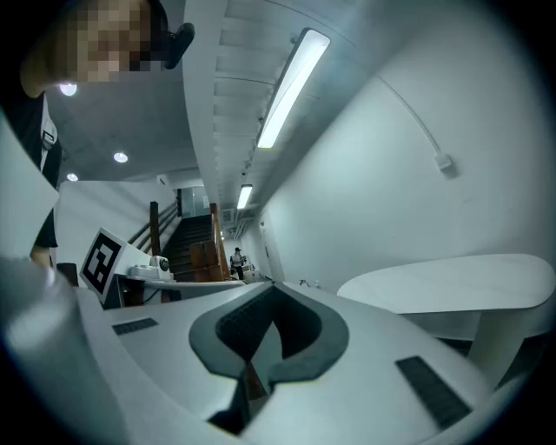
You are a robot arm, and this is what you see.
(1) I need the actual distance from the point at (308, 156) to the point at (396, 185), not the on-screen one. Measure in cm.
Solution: 106.7 centimeters.
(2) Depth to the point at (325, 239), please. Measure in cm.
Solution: 153.2 centimeters.
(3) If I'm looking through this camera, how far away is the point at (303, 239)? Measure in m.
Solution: 1.965 meters.
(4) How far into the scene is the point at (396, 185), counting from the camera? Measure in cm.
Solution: 72.1 centimeters.
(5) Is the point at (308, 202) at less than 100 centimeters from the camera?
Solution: No.
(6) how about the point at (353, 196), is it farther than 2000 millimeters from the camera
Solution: No.
